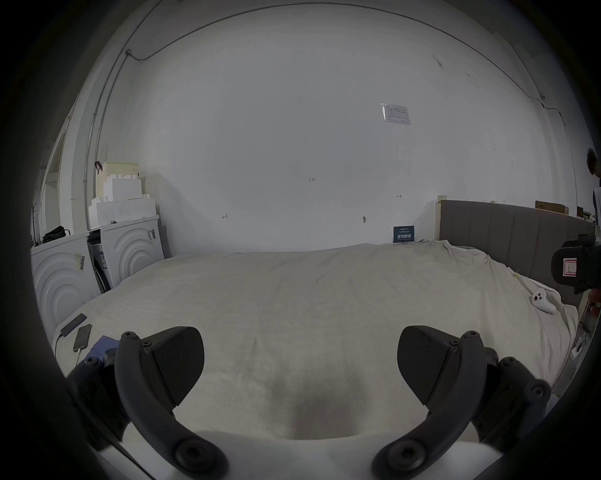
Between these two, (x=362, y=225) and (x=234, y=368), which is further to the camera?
(x=362, y=225)

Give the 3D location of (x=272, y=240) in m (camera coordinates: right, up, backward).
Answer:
(-0.201, 0.004, -1.223)

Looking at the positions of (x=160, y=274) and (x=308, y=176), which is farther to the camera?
(x=308, y=176)

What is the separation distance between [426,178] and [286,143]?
1.053 metres

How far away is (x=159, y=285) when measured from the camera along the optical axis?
64.4 centimetres

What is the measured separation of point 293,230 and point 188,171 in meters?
0.959

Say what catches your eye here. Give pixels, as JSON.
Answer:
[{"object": "dark smartphone", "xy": [81, 336]}]

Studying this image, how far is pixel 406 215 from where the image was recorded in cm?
113.0

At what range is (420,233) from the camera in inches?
45.17

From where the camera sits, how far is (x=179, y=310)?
1.558 ft

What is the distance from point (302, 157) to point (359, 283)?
88.3 cm

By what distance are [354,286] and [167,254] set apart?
1544 millimetres

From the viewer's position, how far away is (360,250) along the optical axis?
1.025 metres

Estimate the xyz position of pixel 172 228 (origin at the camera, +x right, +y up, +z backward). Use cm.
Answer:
(-109.3, 10.6, -125.5)

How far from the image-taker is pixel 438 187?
1060mm

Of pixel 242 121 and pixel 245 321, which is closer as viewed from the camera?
pixel 245 321

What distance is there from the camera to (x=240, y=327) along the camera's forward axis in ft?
1.374

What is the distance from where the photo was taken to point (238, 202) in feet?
3.880
